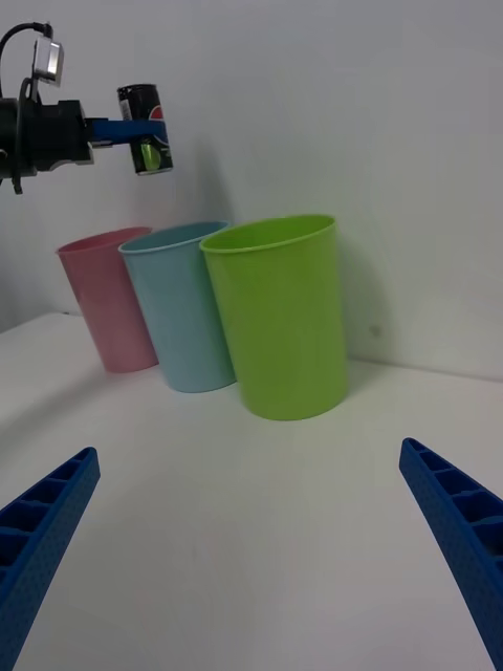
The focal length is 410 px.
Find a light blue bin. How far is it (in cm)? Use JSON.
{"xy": [180, 304], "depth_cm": 53.9}
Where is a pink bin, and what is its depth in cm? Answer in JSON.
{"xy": [105, 298], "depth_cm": 63.5}
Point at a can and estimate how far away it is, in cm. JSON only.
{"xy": [140, 104], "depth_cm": 50.8}
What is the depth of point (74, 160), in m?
0.45
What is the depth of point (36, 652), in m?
0.32
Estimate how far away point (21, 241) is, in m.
1.12
